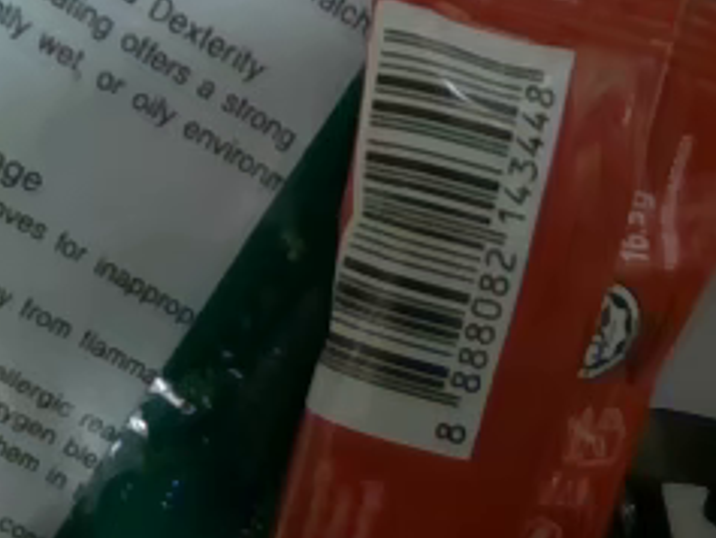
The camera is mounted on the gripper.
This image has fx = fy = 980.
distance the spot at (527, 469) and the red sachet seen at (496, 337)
1.1 centimeters
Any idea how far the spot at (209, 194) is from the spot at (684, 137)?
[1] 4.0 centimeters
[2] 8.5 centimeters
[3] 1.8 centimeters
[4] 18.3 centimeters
[1]
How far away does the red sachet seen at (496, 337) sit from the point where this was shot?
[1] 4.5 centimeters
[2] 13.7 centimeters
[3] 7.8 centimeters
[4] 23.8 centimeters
[3]
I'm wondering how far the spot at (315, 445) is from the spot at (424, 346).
1.2 centimeters
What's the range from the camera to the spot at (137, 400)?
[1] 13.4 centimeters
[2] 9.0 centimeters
[2]
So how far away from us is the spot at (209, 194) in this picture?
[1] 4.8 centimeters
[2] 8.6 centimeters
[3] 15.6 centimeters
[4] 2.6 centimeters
[2]
